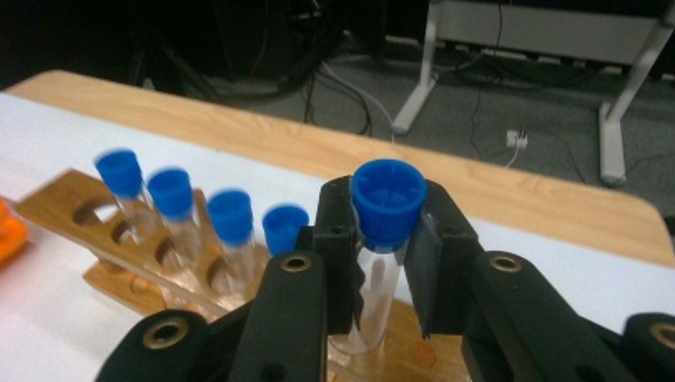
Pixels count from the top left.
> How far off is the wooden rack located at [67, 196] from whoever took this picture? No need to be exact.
20 centimetres
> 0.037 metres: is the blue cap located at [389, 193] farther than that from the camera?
yes
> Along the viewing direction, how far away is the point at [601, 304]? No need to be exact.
23 centimetres
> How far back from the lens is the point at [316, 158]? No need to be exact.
38 centimetres
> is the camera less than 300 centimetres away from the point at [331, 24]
yes
